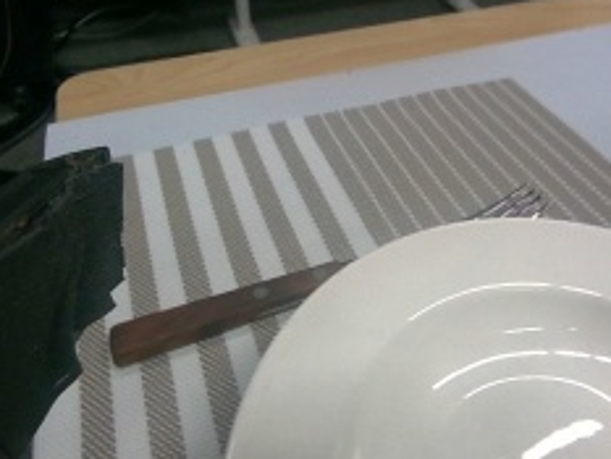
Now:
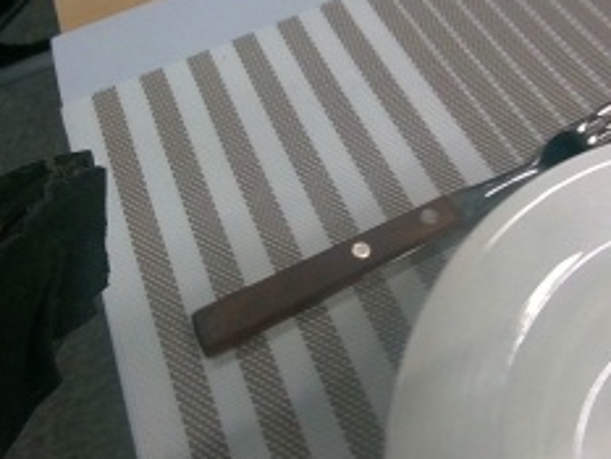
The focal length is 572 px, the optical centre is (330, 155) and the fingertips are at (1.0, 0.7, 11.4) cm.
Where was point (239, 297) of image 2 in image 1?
[153, 319]
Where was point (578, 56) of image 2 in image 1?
[463, 179]
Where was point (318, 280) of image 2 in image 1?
[221, 312]
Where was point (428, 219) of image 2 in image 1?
[319, 275]
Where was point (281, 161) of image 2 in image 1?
[212, 229]
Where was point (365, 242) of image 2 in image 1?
[265, 287]
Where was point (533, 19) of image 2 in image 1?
[433, 150]
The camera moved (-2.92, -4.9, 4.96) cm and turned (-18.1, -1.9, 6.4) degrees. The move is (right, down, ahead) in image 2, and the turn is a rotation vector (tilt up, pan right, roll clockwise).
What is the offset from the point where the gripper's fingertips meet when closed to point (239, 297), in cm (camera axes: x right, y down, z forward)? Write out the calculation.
Same point in image 1: (153, 319)
Lens distortion: small
With the camera's turn undone = (153, 319) rotated by (18.1, 1.9, -6.4) degrees = (189, 150)
Shift in y = 150 − 297 = -147 px
Pixels from centre = 150 − 155 = -5 px
Depth = (focal length × move down − pixels from centre × move ahead) ÷ shift = (572 × (-4.9) − (-5) × 4.96) ÷ (-147) = (-2802.8 − (-24.8)) ÷ (-147) = -2778 ÷ (-147) = 18.9 cm
Right of the camera = (x − centre x) × depth ÷ focal length = (239 − 330) × 18.9 ÷ 572 = -3.0 cm
Down from the camera = (y − centre y) × depth ÷ focal length = (297 − 155) × 18.9 ÷ 572 = 4.7 cm
From the fingertips = (right, down, depth) − fingertips = (-3.0, 4.7, 18.9) − (1.0, 0.7, 11.4) = (-4.0, 4.0, 7.5) cm
Would the fingertips close on that exact spot? no
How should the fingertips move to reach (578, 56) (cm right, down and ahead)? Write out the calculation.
Same point in image 1: (463, 179)
Lens distortion: small
With the camera's turn undone = (463, 179) rotated by (18.1, 1.9, -6.4) degrees = (481, -23)
Shift in x = 481 − 578 = -97 px
Pixels from centre = 481 − 330 = 151 px
Depth = (focal length × move right − pixels from centre × move ahead) ÷ shift = (572 × (-2.92) − 151 × 4.96) ÷ (-97) = (-1670.24 − 748.96) ÷ (-97) = -2419.2 ÷ (-97) = 24.9 cm
Right of the camera = (x − centre x) × depth ÷ focal length = (578 − 330) × 24.9 ÷ 572 = 10.8 cm
Down from the camera = (y − centre y) × depth ÷ focal length = (56 − 155) × 24.9 ÷ 572 = -4.3 cm
From the fingertips = (right, down, depth) − fingertips = (10.8, -4.3, 24.9) − (1.0, 0.7, 11.4) = (9.8, -5.0, 13.5) cm
Would the fingertips close on that exact spot? no
